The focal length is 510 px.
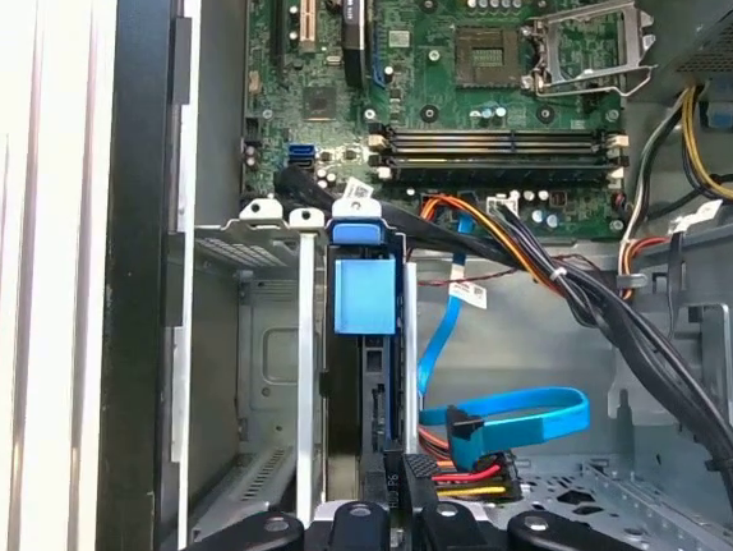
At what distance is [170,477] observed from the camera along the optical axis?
0.163 meters

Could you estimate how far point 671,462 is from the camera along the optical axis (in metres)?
0.278

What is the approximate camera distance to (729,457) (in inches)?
7.69

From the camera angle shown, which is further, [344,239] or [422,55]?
[422,55]

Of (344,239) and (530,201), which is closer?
(344,239)

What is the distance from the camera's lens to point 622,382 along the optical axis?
0.893 ft

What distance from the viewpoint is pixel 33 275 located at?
1.114 ft

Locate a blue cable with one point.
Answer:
(506, 418)

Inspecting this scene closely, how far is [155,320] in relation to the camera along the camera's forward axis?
16.1cm

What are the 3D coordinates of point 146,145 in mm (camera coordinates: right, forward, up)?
(-73, 167, 43)

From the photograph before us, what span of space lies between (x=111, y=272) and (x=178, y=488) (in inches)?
2.92

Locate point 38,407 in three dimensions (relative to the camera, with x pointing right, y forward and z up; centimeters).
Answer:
(-21.8, 33.1, -8.8)

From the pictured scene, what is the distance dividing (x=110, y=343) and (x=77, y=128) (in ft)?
0.839

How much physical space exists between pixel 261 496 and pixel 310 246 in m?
0.119

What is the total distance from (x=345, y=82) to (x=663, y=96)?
0.208 metres

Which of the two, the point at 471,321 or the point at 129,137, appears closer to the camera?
the point at 129,137

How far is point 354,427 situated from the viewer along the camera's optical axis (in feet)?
0.587

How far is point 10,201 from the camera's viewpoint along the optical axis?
1.132ft
